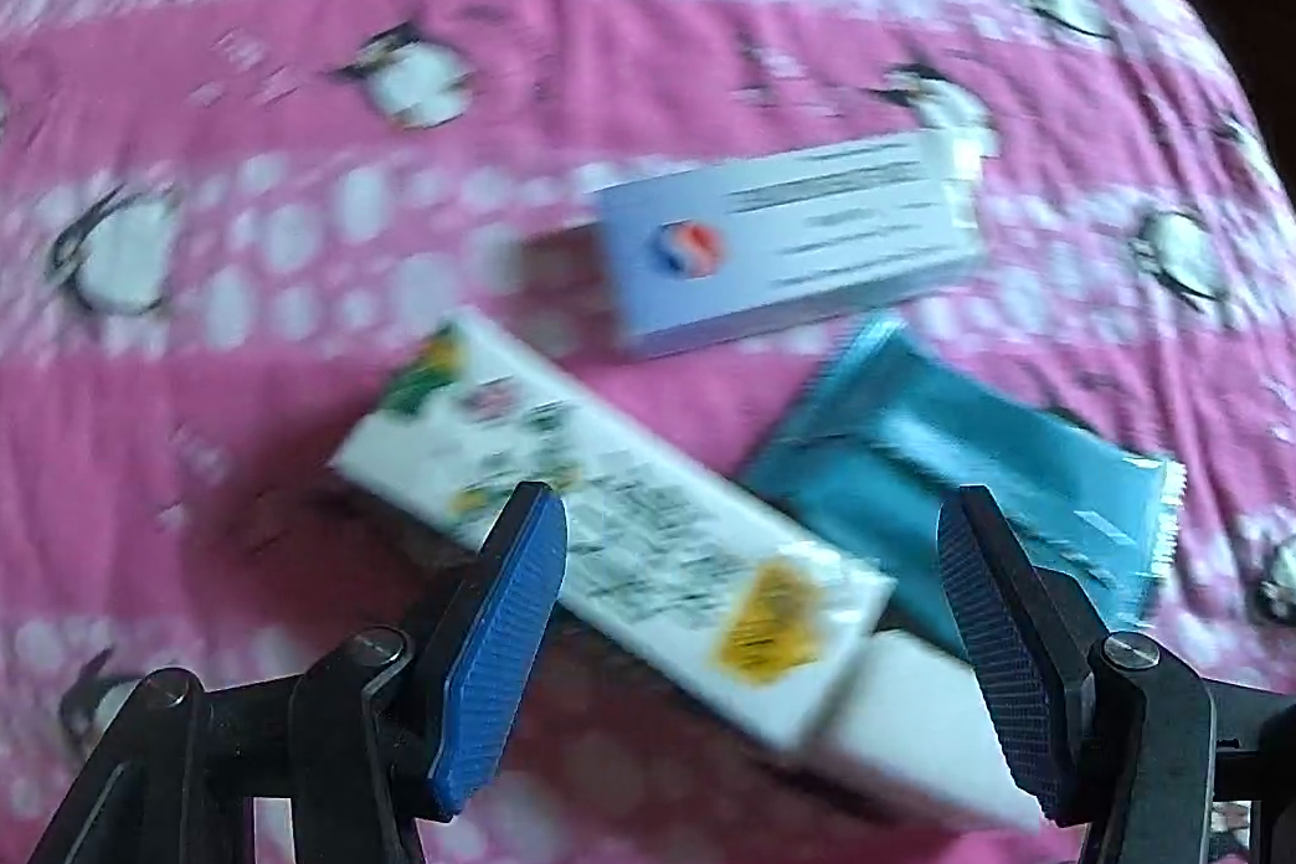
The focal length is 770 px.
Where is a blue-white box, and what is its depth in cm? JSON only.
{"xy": [750, 243], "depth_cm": 21.0}
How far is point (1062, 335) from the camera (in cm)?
24.9
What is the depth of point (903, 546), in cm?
17.3
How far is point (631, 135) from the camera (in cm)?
23.6
